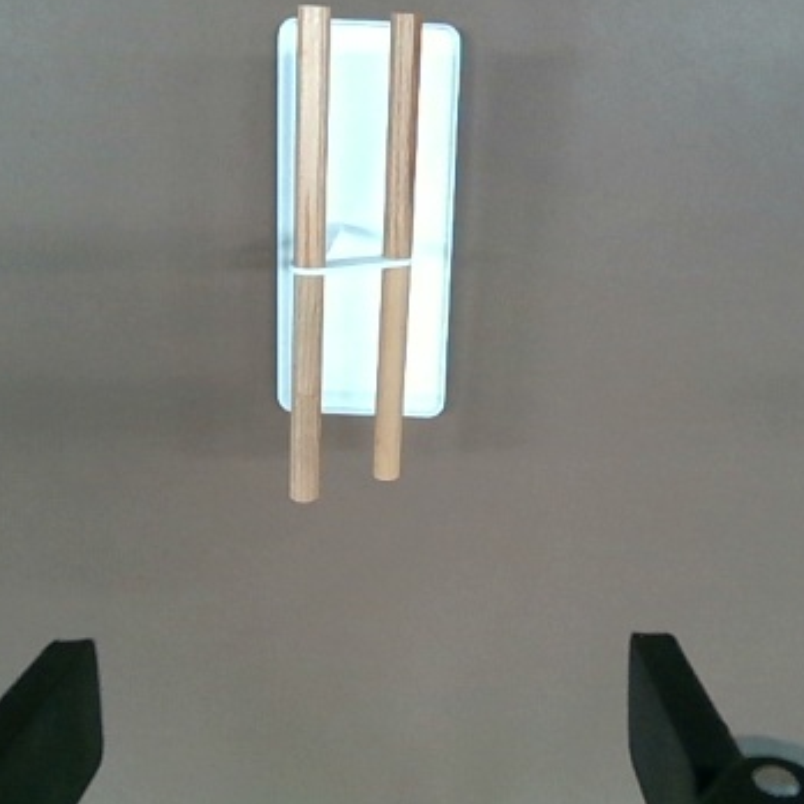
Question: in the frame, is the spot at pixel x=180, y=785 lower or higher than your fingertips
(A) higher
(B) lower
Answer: B

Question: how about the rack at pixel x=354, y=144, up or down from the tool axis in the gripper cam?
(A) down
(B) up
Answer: B

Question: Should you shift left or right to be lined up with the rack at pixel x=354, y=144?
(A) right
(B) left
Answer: B

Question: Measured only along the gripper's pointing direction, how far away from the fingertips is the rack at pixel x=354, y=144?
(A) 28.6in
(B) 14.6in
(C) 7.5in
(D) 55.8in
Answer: B

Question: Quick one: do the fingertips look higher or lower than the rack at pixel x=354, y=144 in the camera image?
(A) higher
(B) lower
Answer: B

